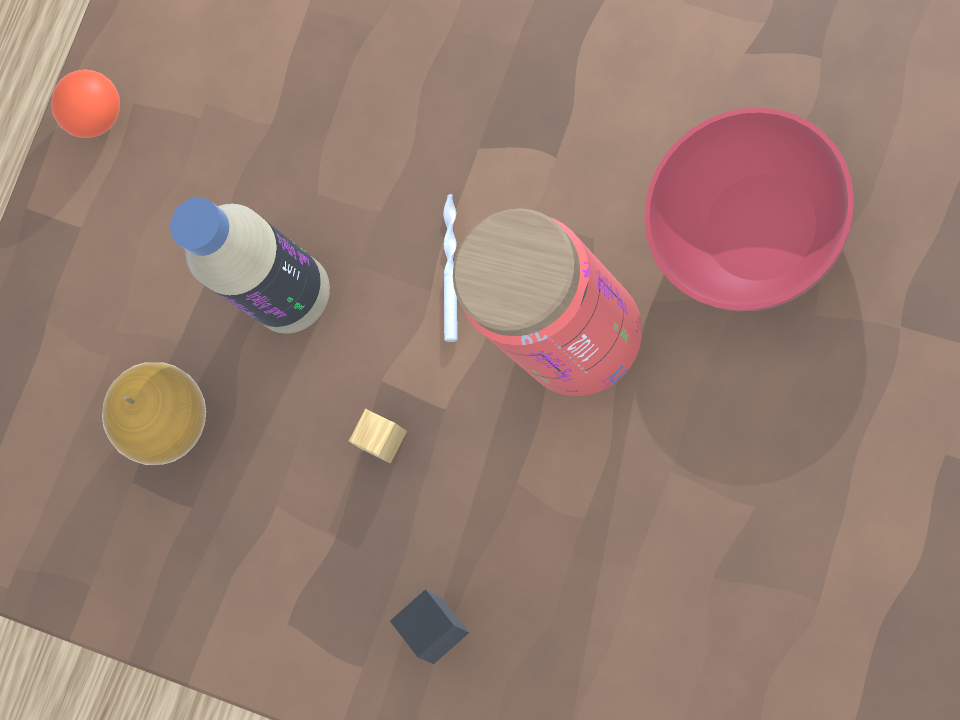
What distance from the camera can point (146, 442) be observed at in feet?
4.56

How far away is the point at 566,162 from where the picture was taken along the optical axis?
140.4 centimetres

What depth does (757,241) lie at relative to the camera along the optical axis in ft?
4.43

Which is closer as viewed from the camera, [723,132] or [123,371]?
[723,132]

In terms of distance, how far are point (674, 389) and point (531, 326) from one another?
0.460ft

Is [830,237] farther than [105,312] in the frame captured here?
No

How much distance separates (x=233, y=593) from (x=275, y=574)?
28 mm

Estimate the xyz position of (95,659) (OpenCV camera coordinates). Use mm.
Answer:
(-340, 265, 2107)

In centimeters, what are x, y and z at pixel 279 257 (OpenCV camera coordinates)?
(-11.5, -5.9, 136.1)

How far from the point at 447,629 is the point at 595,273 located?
0.717 ft

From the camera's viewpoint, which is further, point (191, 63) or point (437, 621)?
point (191, 63)

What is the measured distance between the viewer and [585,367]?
1.31 m

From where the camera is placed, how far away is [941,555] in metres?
1.27

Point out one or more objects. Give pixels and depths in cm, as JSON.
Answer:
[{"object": "bottle", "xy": [251, 264], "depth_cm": 133.9}]

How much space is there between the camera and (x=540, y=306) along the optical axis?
1.24 m

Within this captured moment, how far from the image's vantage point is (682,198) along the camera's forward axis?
135.8cm

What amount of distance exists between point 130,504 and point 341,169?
0.787 ft

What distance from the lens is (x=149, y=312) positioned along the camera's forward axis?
146.8 centimetres
